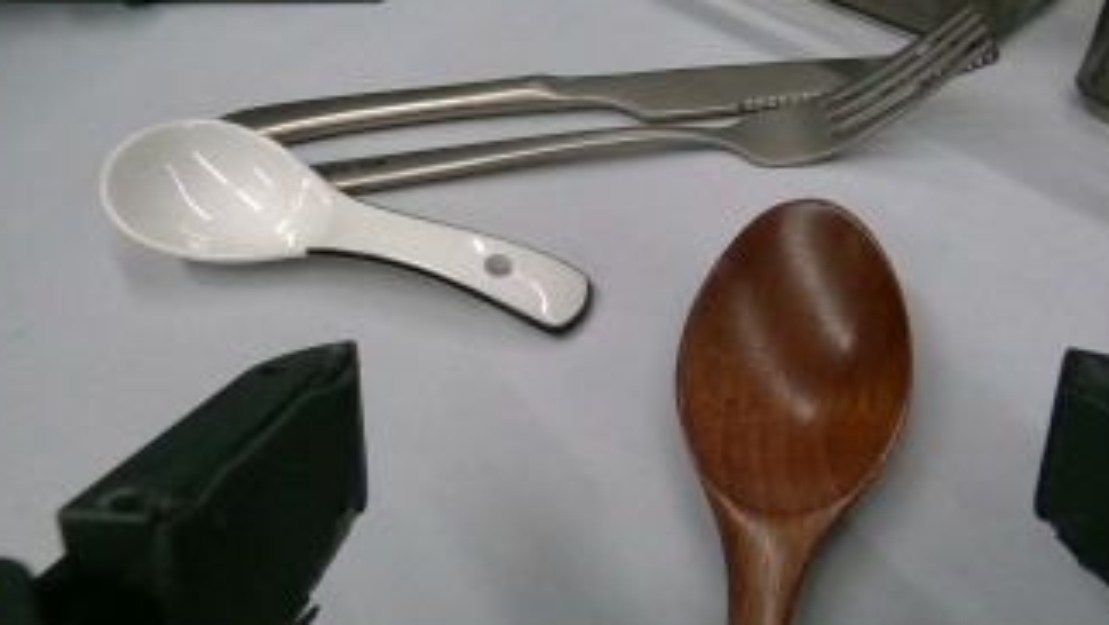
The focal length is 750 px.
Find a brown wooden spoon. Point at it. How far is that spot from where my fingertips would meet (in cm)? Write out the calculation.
Where the fingertips would meet: at (683, 359), depth ≈ 11.2 cm
Brown wooden spoon: at (791, 351), depth ≈ 13.6 cm
Forward = object depth - fingertip depth = 13.6 - 11.2 = 2.4 cm
Right of the fingertips ≈ 2.2 cm
Down from the fingertips ≈ 0.0 cm
Total distance = sqrt(forward^2 + right^2 + down^2) = sqrt(2.4^2 + 2.2^2 + 0.0^2) = 3.3 cm
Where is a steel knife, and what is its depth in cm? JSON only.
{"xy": [585, 91], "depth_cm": 21.3}
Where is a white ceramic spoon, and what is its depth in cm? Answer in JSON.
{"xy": [224, 190], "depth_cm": 19.2}
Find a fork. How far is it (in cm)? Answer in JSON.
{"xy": [860, 111], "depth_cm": 18.3}
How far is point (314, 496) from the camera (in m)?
0.071
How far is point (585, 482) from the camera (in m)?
0.138
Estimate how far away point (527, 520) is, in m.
0.135
